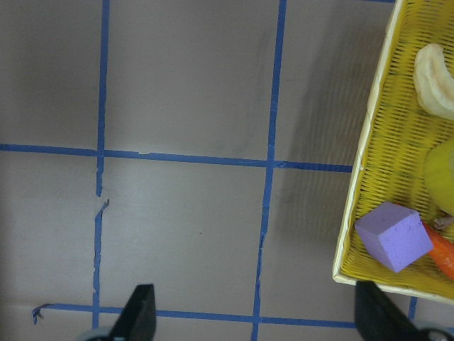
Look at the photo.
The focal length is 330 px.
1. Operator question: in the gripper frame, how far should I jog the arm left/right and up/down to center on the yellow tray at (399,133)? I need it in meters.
0.228 m to the right / 0.080 m up
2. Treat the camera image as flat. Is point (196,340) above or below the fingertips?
below
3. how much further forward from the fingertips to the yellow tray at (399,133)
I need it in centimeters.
31.9 cm
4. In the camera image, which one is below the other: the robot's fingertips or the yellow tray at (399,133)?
the robot's fingertips
